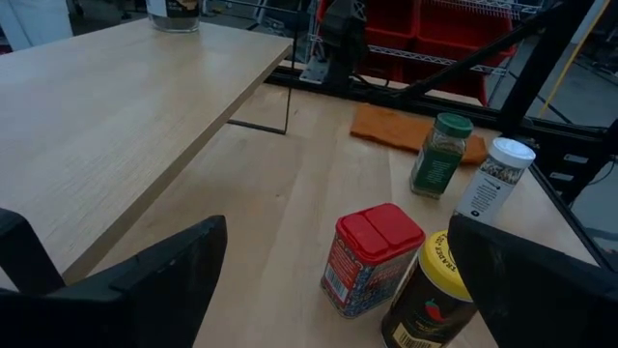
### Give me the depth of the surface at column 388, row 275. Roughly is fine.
About 10in.

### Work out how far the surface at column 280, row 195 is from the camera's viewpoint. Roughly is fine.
About 15in.

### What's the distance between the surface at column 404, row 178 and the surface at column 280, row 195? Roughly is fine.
About 7in.

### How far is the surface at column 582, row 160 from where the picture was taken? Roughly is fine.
About 26in.

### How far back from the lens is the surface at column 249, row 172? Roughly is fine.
About 17in.

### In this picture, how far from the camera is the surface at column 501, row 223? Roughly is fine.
About 16in.

